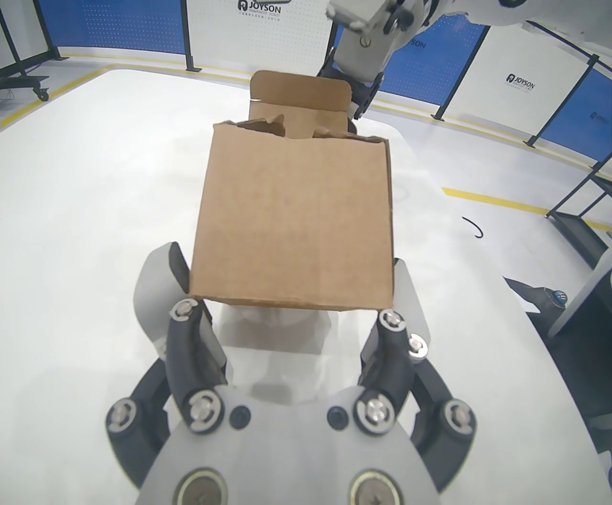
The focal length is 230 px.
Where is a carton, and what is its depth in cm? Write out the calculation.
Position in the image: (294, 215)
Opposite edges: (204, 185), (390, 195)
Size in pixels = √((390 − 204)² + (195 − 185)²) = 186 px
Physical size ≈ 8.3 cm
Depth = focal length × physical size ÷ size in pixels = 230 × 8.3 ÷ 186 = 10.3 cm
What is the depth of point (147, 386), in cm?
7.8
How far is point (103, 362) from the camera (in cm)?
12.2
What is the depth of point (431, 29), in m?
2.105
